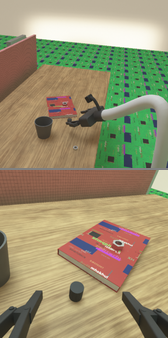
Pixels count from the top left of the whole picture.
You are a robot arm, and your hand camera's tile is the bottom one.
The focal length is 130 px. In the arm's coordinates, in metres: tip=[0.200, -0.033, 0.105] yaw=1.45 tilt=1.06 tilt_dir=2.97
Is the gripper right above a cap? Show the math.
Cap: pixel (76, 291)
Going straight down, the gripper lands at: (78, 311)
Error right in the picture ≈ -0.005 m
Error up in the picture ≈ 0.018 m
Picture right, in the arm's axes = (cos(yaw), sin(yaw)) = (cos(1.45), sin(1.45)) = (0.121, 0.993)
Picture up, in the arm's axes = (-sin(yaw), cos(yaw)) = (-0.993, 0.121)
Move = error right * picture right + error up * picture up = -0.005 * (0.121, 0.993) + 0.018 * (-0.993, 0.121) = (-0.018, -0.003) m
Goal = tip + move = (0.200, -0.033) + (-0.018, -0.003) = (0.182, -0.036) m
Distance to move = sqrt((-0.018)^2 + (-0.003)^2) = 0.018 m
Lined up (within 0.02 m)? 0.018 < 0.02, so yes
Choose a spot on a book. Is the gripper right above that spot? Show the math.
Book: pixel (101, 253)
Going straight down, the gripper lands at: (78, 311)
Error right in the picture ≈ 0.051 m
Error up in the picture ≈ 0.124 m
Picture right, in the arm's axes = (cos(yaw), sin(yaw)) = (cos(1.45), sin(1.45)) = (0.121, 0.993)
Picture up, in the arm's axes = (-sin(yaw), cos(yaw)) = (-0.993, 0.121)
Move = error right * picture right + error up * picture up = 0.051 * (0.121, 0.993) + 0.124 * (-0.993, 0.121) = (-0.117, 0.066) m
Goal = tip + move = (0.200, -0.033) + (-0.117, 0.066) = (0.083, 0.033) m
Distance to move = sqrt((-0.117)^2 + 0.066^2) = 0.134 m
Lined up (within 0.02 m)? 0.134 >= 0.02, so no
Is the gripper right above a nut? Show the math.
Nut: pixel (116, 246)
Going straight down, the gripper lands at: (78, 311)
Error right in the picture ≈ 0.088 m
Error up in the picture ≈ 0.140 m
Picture right, in the arm's axes = (cos(yaw), sin(yaw)) = (cos(1.45), sin(1.45)) = (0.121, 0.993)
Picture up, in the arm's axes = (-sin(yaw), cos(yaw)) = (-0.993, 0.121)
Move = error right * picture right + error up * picture up = 0.088 * (0.121, 0.993) + 0.140 * (-0.993, 0.121) = (-0.128, 0.104) m
Goal = tip + move = (0.200, -0.033) + (-0.128, 0.104) = (0.072, 0.071) m
Distance to move = sqrt((-0.128)^2 + 0.104^2) = 0.165 m
Lined up (within 0.02 m)? 0.165 >= 0.02, so no
